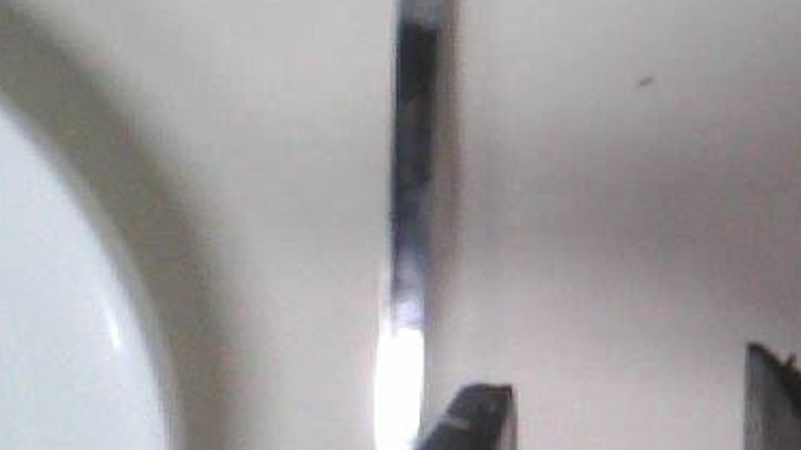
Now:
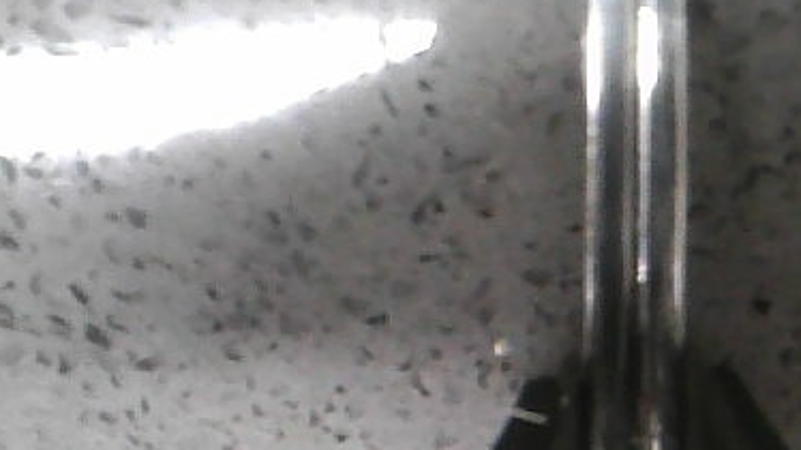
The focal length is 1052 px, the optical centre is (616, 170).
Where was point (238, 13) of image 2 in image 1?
out of view
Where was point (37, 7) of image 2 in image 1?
out of view
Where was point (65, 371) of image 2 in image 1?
out of view
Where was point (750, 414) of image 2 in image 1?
on the gripper
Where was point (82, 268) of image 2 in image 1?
out of view
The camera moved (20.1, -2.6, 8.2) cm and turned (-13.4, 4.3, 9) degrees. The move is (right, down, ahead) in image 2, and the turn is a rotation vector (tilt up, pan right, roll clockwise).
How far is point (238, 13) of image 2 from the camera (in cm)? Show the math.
Same point in image 1: out of view, so can't triangulate
Estimated depth ≈ 10.7 cm
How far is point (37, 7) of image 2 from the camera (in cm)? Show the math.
Same point in image 1: out of view, so can't triangulate
Estimated depth ≈ 10.6 cm
